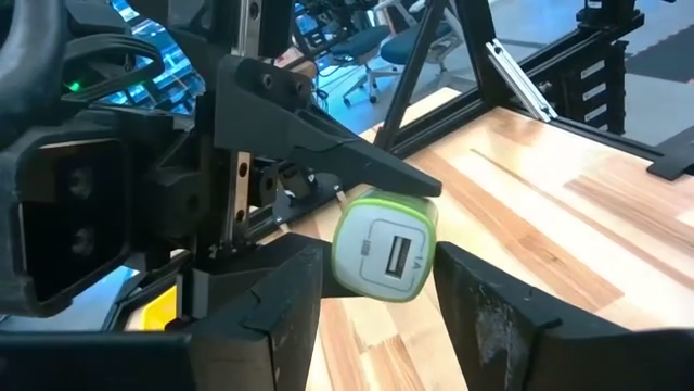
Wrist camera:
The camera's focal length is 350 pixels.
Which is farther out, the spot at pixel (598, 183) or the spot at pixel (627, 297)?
the spot at pixel (598, 183)

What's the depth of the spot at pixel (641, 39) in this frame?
207 cm

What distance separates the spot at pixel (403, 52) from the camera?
245 cm

